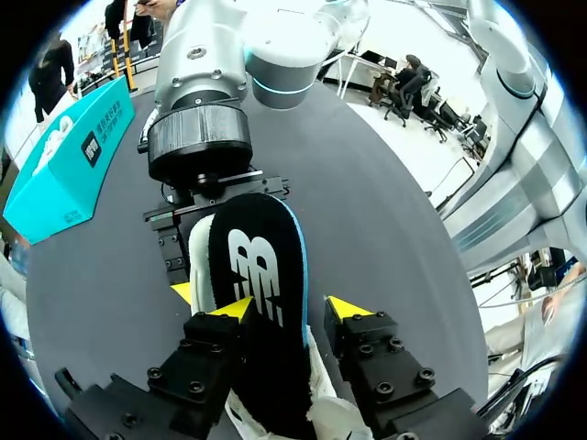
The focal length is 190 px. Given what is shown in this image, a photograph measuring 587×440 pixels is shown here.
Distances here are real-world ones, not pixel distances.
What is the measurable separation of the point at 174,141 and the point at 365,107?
3215 millimetres

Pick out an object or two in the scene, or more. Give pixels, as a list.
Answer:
- insole [261, 266]

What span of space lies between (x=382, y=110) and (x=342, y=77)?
870mm

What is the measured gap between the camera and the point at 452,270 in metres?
0.270

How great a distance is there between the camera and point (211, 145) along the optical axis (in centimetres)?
8.4

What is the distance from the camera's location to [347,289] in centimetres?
22.7

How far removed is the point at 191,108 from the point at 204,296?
0.123 m

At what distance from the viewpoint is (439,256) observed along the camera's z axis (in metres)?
0.281

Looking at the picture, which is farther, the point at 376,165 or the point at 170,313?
the point at 376,165

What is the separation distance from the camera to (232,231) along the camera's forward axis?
0.377ft

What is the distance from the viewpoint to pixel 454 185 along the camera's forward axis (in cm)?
201.4

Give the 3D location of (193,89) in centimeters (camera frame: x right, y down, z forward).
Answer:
(-8.1, -11.2, 11.6)

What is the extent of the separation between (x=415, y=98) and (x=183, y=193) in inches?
137.46

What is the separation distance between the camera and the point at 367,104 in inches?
100.99

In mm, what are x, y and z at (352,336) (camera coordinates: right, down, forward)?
(25, 46, 67)

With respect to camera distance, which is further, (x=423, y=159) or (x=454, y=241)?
(x=423, y=159)

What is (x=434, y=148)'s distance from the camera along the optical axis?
2429 mm

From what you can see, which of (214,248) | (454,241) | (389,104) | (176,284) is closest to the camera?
(214,248)
